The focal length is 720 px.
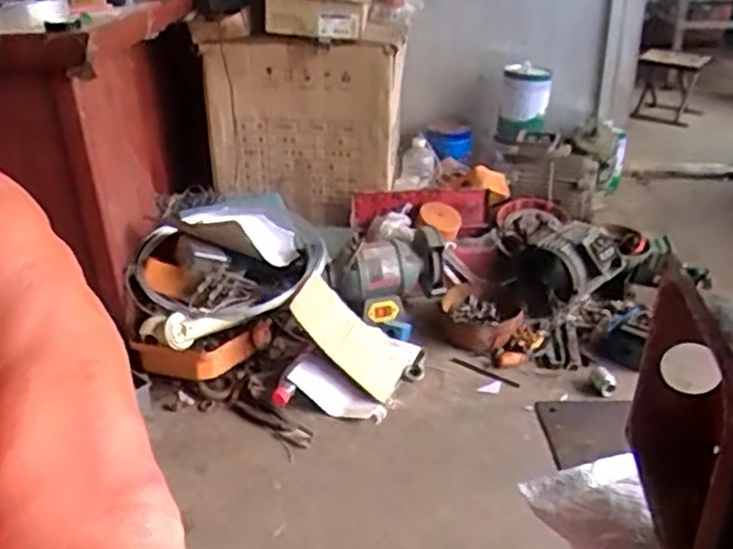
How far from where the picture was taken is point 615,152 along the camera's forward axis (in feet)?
6.952

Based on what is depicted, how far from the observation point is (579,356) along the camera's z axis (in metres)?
1.557

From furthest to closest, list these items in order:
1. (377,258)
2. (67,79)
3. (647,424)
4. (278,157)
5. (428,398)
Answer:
(278,157), (377,258), (428,398), (67,79), (647,424)

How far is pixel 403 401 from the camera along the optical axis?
1525mm

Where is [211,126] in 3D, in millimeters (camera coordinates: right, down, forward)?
(-420, -403, 1970)

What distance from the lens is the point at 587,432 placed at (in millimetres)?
461

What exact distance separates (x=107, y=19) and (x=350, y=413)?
933mm

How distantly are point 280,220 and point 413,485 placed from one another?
0.752 metres

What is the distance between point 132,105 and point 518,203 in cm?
106.6

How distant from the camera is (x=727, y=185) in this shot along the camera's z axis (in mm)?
2311

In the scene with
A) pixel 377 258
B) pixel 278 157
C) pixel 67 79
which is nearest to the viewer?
pixel 67 79

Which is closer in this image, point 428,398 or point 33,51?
point 33,51

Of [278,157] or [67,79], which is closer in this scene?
[67,79]

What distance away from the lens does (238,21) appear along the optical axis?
1837mm

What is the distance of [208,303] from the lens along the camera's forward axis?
156.9 cm

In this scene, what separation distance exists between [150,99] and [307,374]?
2.702 feet

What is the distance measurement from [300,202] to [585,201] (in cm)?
80.4

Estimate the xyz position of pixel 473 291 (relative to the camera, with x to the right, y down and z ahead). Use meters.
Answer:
(0.269, 0.044, 1.792)

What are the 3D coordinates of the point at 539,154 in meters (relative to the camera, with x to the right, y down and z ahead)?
(0.521, -0.360, 2.136)

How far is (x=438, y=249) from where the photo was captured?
168.0cm

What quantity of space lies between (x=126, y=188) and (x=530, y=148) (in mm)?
1198

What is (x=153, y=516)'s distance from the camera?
0.731ft

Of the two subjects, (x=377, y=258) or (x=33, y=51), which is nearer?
(x=33, y=51)
